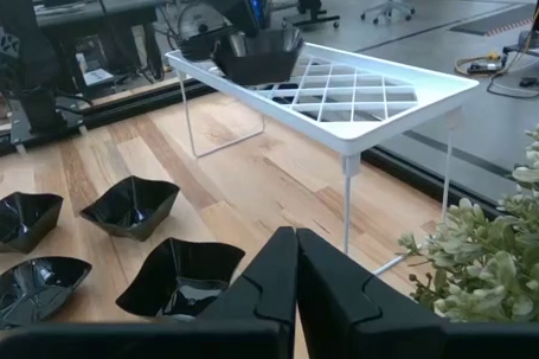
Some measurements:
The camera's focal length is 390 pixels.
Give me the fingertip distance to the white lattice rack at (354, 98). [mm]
231 mm
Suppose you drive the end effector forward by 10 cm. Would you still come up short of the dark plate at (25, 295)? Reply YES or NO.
YES
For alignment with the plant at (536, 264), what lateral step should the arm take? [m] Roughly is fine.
Right: 0.08 m
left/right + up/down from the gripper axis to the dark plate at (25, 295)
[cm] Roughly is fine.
Left: 22 cm; down: 17 cm
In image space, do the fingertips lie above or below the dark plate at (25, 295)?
Above
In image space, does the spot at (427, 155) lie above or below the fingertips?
Above
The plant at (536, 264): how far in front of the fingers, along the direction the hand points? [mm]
9 mm
